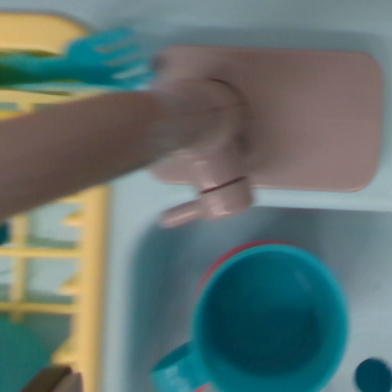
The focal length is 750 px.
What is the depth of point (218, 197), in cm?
23.0
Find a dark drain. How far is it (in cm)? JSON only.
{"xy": [374, 376], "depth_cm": 34.2}
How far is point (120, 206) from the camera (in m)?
0.280
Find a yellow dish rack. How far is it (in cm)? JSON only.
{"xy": [96, 239], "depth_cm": 27.6}
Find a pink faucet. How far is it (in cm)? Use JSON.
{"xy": [205, 123], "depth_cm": 20.8}
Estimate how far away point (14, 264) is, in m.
0.343
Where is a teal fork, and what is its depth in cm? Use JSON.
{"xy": [76, 62], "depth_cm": 26.3}
